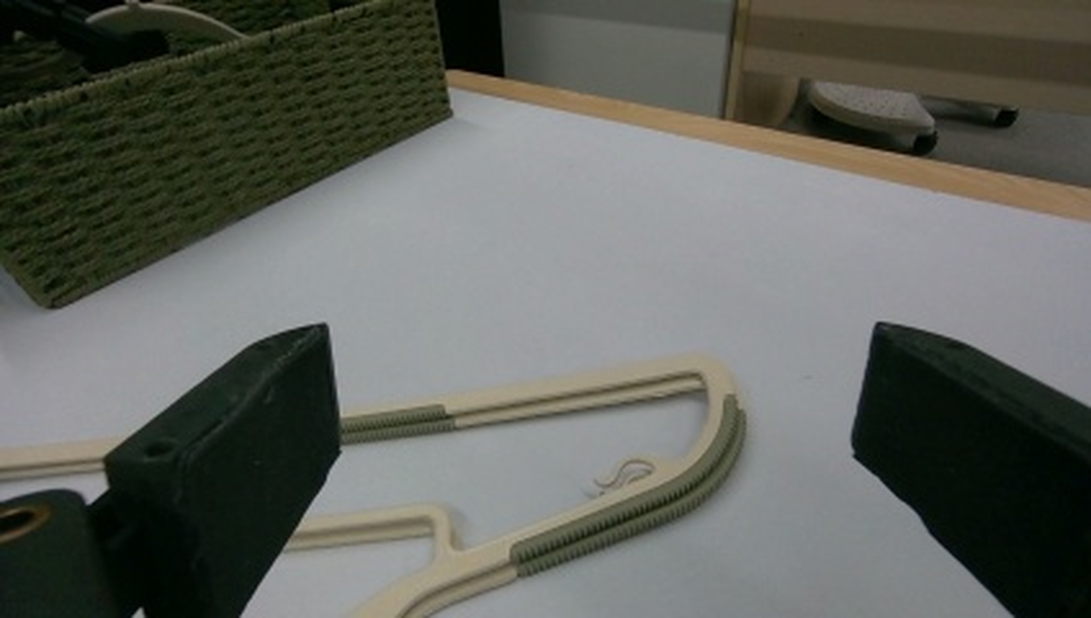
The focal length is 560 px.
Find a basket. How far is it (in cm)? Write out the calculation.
Location: (153, 150)
Endpoints: (192, 55), (242, 215)
Size in pixels = sqrt((242 - 192)**2 + (215 - 55)**2) = 168 px
Real size ~ 11.4 cm
Depth = focal length * real size / size in pixels = 560 * 11.4 / 168 = 38.0 cm
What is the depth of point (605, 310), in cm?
32.3
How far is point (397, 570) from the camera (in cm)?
21.6
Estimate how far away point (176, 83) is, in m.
0.373
